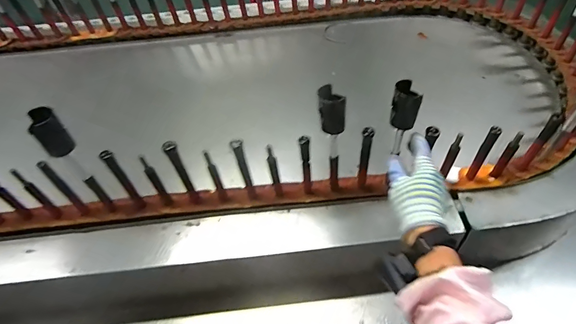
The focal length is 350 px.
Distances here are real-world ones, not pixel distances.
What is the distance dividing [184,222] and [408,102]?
0.443 meters

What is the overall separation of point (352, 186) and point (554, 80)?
0.639 meters

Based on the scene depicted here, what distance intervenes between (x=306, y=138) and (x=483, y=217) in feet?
1.153

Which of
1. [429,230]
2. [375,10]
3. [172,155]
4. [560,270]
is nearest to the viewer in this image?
[429,230]

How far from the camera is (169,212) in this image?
0.669 meters

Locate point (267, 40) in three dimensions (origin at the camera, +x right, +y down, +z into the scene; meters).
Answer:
(-0.062, -0.391, 1.126)

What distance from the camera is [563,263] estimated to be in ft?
2.665

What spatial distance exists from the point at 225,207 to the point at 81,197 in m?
0.265

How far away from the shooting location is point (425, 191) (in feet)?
1.484

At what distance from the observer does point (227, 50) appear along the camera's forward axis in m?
1.160

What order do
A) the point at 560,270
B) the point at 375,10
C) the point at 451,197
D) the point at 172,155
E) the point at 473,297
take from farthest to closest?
the point at 375,10 > the point at 560,270 > the point at 451,197 > the point at 172,155 > the point at 473,297

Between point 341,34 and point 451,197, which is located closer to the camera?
point 451,197

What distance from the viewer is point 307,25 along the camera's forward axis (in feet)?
3.586

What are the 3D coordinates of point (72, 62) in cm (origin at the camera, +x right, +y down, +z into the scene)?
(-71.8, -33.7, 124.0)

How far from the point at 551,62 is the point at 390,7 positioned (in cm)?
47.3

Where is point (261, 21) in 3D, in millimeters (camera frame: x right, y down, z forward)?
(-76, -433, 1083)

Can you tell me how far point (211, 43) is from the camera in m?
1.135

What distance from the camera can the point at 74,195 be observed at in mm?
679

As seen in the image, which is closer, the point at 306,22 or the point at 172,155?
the point at 172,155

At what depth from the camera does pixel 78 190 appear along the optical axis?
670mm

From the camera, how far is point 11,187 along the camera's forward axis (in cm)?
63.7

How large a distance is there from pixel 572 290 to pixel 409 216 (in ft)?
2.129
